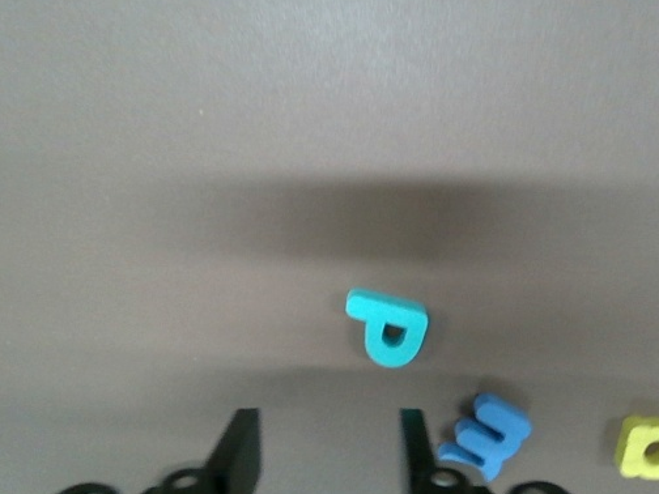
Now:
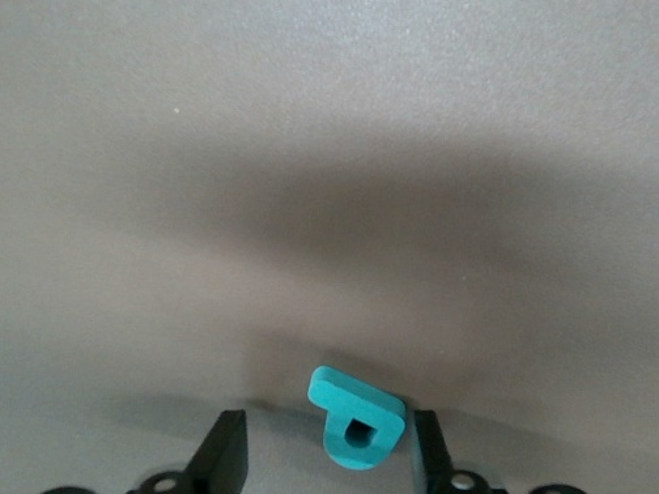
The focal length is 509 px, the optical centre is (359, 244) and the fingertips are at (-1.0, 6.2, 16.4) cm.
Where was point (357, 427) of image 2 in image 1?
[390, 329]
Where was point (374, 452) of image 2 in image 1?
[406, 349]
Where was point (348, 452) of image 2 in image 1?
[385, 350]
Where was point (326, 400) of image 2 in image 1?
[362, 312]
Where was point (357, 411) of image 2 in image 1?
[389, 316]
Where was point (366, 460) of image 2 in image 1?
[401, 356]
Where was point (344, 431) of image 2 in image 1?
[380, 334]
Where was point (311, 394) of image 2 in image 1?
[349, 308]
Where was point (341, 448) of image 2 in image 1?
[380, 352]
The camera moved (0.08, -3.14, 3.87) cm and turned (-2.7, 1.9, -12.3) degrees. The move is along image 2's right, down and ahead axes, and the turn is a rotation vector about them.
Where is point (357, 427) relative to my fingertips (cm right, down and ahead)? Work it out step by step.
Same point in image 1: (390, 329)
Lens distortion: small
Corrected for the turn = (390, 329) rotated by (2.7, -1.9, 12.3) degrees = (357, 307)
Shift in y = 307 - 427 = -120 px
Pixels from centre = 307 - 244 = 63 px
Depth = (focal length * move down - pixels from centre * move ahead) / shift = (509 * (-3.14) - 63 * 3.87) / (-120) = (-1598.26 - 243.81) / (-120) = -1842.07 / (-120) = 15.4 cm
Right of the camera = (x - centre x) * depth / focal length = (357 - 359) * 15.4 / 509 = -0.1 cm
Down from the camera = (y - centre y) * depth / focal length = (427 - 244) * 15.4 / 509 = 5.5 cm
From the fingertips = (right, down, depth) - fingertips = (-0.1, 5.5, 15.4) - (-1.0, 6.2, 16.4) = (0.9, -0.7, -1.0) cm
Would the fingertips close on that exact spot? yes
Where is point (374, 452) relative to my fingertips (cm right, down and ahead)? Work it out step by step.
Same point in image 1: (406, 349)
Lens distortion: small
Corrected for the turn = (406, 349) rotated by (2.7, -1.9, 12.3) degrees = (368, 330)
Shift in y = 330 - 452 = -122 px
Pixels from centre = 330 - 244 = 86 px
Depth = (focal length * move down - pixels from centre * move ahead) / shift = (509 * (-3.14) - 86 * 3.87) / (-122) = (-1598.26 - 332.82) / (-122) = -1931.08 / (-122) = 15.8 cm
Right of the camera = (x - centre x) * depth / focal length = (374 - 359) * 15.8 / 509 = 0.5 cm
Down from the camera = (y - centre y) * depth / focal length = (452 - 244) * 15.8 / 509 = 6.5 cm
From the fingertips = (right, down, depth) - fingertips = (0.5, 6.5, 15.8) - (-1.0, 6.2, 16.4) = (1.5, 0.3, -0.6) cm
Would the fingertips close on that exact spot? yes
